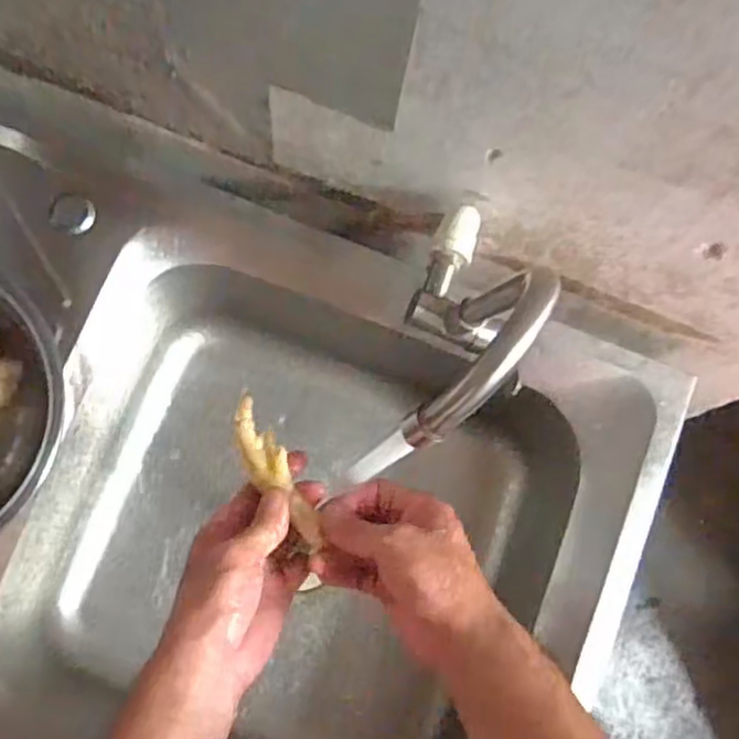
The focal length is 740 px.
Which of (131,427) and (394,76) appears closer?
(394,76)

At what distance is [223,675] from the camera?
0.411 m

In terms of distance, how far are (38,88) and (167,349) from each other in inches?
10.10

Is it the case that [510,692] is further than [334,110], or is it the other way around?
[334,110]

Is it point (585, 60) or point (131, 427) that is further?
point (131, 427)

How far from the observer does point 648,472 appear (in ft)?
2.043

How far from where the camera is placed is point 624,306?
0.639 m

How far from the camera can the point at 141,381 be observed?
73.1cm

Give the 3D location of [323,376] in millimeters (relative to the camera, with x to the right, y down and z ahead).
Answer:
(-52, 12, 778)

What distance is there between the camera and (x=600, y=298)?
2.123 ft

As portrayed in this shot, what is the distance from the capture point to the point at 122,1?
51.0 centimetres

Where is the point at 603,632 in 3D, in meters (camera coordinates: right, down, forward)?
(0.181, 0.210, 0.582)

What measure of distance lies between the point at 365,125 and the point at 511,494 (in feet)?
1.291

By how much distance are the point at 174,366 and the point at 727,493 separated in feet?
5.030

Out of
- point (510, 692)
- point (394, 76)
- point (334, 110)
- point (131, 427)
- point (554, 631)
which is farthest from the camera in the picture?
point (131, 427)

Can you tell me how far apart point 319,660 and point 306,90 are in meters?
0.529

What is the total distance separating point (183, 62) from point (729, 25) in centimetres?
35.4

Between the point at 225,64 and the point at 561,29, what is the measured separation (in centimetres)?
24.2

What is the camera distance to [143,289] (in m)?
0.644

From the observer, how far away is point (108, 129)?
63.5 centimetres

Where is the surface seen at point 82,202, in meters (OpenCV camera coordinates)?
(-0.251, -0.140, 0.636)

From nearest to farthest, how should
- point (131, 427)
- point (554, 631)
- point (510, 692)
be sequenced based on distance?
1. point (510, 692)
2. point (554, 631)
3. point (131, 427)

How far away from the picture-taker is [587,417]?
642mm
